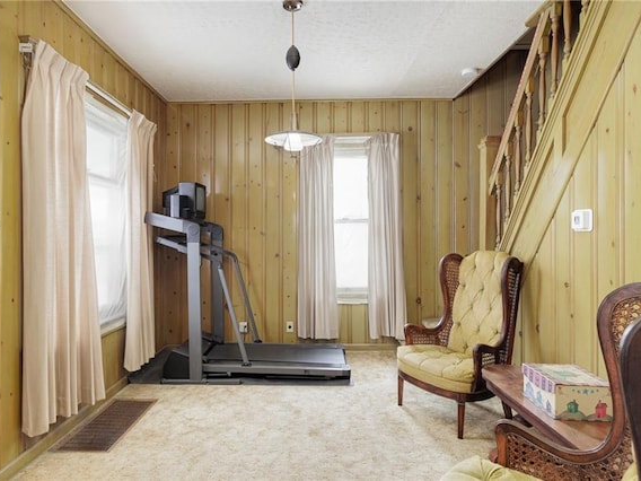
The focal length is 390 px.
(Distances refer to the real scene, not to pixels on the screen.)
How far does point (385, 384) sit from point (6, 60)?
3.35 metres

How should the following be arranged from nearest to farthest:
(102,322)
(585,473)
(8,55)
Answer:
(585,473) < (8,55) < (102,322)

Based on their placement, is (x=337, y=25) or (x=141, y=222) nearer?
(x=337, y=25)

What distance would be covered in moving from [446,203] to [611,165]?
2.33 meters

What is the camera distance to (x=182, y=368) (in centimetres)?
333

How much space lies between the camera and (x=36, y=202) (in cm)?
208

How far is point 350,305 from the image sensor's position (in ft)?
13.8

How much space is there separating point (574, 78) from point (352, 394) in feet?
8.37

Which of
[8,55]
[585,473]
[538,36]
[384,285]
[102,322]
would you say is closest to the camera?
[585,473]

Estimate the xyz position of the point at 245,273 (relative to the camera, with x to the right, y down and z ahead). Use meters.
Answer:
(-0.82, 0.36, 4.19)

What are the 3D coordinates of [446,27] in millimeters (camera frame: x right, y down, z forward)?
(874, -1484, 2722)

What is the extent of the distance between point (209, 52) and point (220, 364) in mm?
2596

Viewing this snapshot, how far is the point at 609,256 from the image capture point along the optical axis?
73.1 inches

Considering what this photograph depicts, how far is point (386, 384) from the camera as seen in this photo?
129 inches

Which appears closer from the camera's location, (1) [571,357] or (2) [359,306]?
(1) [571,357]

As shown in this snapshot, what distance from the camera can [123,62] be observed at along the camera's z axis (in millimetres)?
3174

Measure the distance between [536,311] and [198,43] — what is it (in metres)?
3.04

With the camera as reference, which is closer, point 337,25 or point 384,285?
point 337,25

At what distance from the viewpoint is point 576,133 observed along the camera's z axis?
6.98 ft

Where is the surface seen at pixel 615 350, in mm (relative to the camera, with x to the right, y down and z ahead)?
(915, 342, 1229)

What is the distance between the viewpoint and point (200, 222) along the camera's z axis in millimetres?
3684

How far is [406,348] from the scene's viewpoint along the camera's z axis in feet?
9.40

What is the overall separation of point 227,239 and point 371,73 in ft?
7.27
